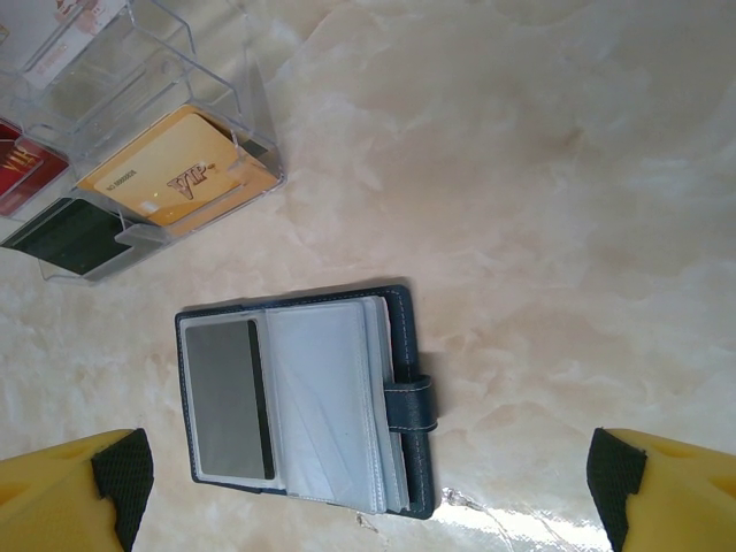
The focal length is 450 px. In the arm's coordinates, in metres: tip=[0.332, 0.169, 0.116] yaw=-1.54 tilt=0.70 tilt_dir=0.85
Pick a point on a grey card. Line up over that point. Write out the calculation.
Grey card: at (230, 399)
Going straight down, the gripper lands at: (505, 367)
Error right in the picture ≈ -0.145 m
Error up in the picture ≈ -0.029 m
Picture right, in the arm's axes = (cos(yaw), sin(yaw)) = (cos(-1.54), sin(-1.54)) = (0.031, -1.000)
Picture up, in the arm's axes = (-sin(yaw), cos(yaw)) = (1.000, 0.031)
Move = error right × picture right + error up × picture up = -0.145 × (0.031, -1.000) + (-0.029) × (1.000, 0.031) = (-0.033, 0.144) m
Target = tip + move = (0.332, 0.169) + (-0.033, 0.144) = (0.299, 0.313) m
Distance to move = √((-0.033)² + 0.144²) = 0.148 m
Lined up before the move (within 0.02 m)? 0.148 ≥ 0.02, so no
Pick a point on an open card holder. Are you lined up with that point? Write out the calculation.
Open card holder: at (397, 345)
Going straight down, the gripper lands at: (505, 367)
Error right in the picture ≈ -0.045 m
Error up in the picture ≈ 0.006 m
Picture right, in the arm's axes = (cos(yaw), sin(yaw)) = (cos(-1.54), sin(-1.54)) = (0.031, -1.000)
Picture up, in the arm's axes = (-sin(yaw), cos(yaw)) = (1.000, 0.031)
Move = error right × picture right + error up × picture up = -0.045 × (0.031, -1.000) + 0.006 × (1.000, 0.031) = (0.005, 0.045) m
Target = tip + move = (0.332, 0.169) + (0.005, 0.045) = (0.337, 0.214) m
Distance to move = √(0.005² + 0.045²) = 0.045 m
Lined up (within 0.02 m)? 0.045 ≥ 0.02, so no
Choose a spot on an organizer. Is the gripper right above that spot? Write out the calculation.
Organizer: at (173, 69)
Going straight down, the gripper lands at: (505, 367)
Error right in the picture ≈ -0.197 m
Error up in the picture ≈ 0.167 m
Picture right, in the arm's axes = (cos(yaw), sin(yaw)) = (cos(-1.54), sin(-1.54)) = (0.031, -1.000)
Picture up, in the arm's axes = (-sin(yaw), cos(yaw)) = (1.000, 0.031)
Move = error right × picture right + error up × picture up = -0.197 × (0.031, -1.000) + 0.167 × (1.000, 0.031) = (0.161, 0.202) m
Target = tip + move = (0.332, 0.169) + (0.161, 0.202) = (0.493, 0.371) m
Distance to move = √(0.161² + 0.202²) = 0.258 m
Lined up (within 0.02 m)? 0.258 ≥ 0.02, so no
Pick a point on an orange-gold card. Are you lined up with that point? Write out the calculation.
Orange-gold card: at (178, 173)
Going straight down, the gripper lands at: (505, 367)
Error right in the picture ≈ -0.153 m
Error up in the picture ≈ 0.092 m
Picture right, in the arm's axes = (cos(yaw), sin(yaw)) = (cos(-1.54), sin(-1.54)) = (0.031, -1.000)
Picture up, in the arm's axes = (-sin(yaw), cos(yaw)) = (1.000, 0.031)
Move = error right × picture right + error up × picture up = -0.153 × (0.031, -1.000) + 0.092 × (1.000, 0.031) = (0.087, 0.156) m
Target = tip + move = (0.332, 0.169) + (0.087, 0.156) = (0.419, 0.325) m
Distance to move = √(0.087² + 0.156²) = 0.179 m
Lined up (within 0.02 m)? 0.179 ≥ 0.02, so no
